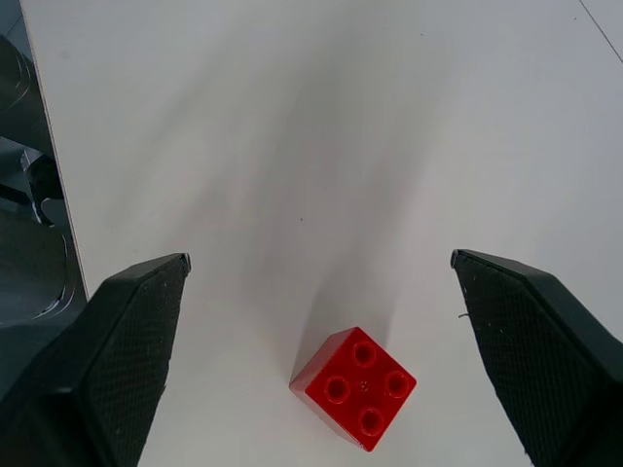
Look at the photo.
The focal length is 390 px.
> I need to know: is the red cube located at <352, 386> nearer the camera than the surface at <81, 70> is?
yes
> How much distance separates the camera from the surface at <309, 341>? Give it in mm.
166mm
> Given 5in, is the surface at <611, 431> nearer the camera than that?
yes
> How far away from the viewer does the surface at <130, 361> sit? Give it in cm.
6.7cm
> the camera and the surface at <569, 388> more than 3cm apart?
yes
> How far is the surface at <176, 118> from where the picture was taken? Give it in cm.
19.7cm
